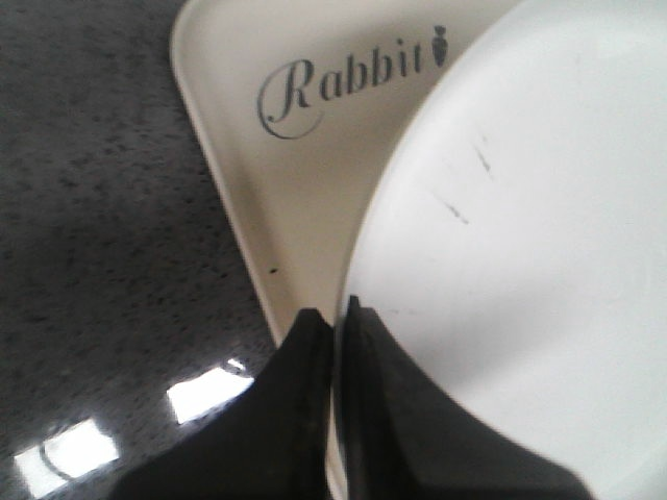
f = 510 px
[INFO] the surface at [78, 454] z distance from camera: 185 millimeters
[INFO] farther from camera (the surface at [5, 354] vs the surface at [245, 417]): The surface at [5, 354]
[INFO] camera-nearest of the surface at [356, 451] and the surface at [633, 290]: The surface at [356, 451]
